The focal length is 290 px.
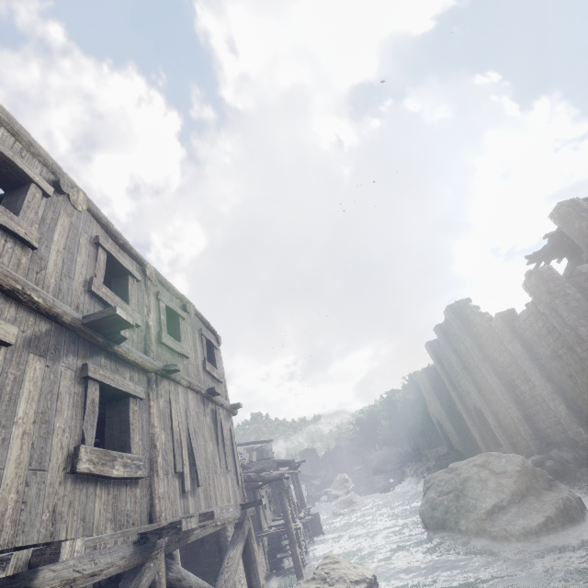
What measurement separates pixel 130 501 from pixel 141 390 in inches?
65.2

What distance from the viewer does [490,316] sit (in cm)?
2277

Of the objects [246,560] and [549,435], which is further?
[549,435]

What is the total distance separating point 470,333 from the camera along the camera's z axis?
2531 centimetres

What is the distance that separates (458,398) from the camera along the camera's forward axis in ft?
102

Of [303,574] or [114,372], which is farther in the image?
[303,574]

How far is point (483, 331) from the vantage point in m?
23.5

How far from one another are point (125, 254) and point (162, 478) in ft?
15.2

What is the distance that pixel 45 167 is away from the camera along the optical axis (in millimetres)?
4957

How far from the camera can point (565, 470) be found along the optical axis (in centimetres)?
1675

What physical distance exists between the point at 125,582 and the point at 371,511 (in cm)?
3515

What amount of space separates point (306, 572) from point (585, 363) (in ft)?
61.5

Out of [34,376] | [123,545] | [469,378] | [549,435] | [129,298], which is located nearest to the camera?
[34,376]

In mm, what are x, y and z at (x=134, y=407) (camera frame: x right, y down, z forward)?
(-2675, 1904, 4934)

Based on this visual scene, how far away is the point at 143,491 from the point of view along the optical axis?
4512 mm

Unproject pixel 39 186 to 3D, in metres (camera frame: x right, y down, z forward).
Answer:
(-3.94, -1.66, 4.56)

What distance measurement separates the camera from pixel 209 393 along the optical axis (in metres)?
8.07

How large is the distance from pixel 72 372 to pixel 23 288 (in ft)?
4.09

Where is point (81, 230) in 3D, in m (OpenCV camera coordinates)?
(-3.87, -1.16, 5.35)

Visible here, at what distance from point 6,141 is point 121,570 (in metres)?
6.05

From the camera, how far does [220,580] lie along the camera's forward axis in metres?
5.95

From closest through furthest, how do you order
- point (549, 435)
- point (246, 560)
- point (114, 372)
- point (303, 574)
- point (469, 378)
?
1. point (114, 372)
2. point (246, 560)
3. point (303, 574)
4. point (549, 435)
5. point (469, 378)

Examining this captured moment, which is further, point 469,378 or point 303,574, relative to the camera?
point 469,378
